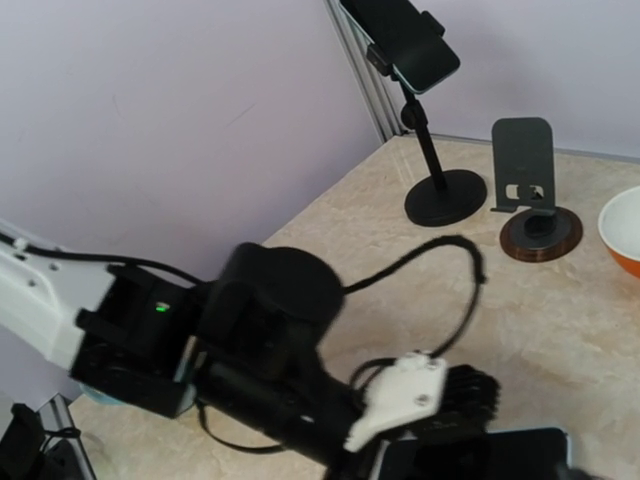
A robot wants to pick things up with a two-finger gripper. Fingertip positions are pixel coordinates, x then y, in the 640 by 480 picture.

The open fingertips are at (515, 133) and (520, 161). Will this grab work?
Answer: Yes

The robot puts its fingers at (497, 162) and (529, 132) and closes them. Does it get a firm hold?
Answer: Yes

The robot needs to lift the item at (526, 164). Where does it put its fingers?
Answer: [[486, 145], [567, 142]]

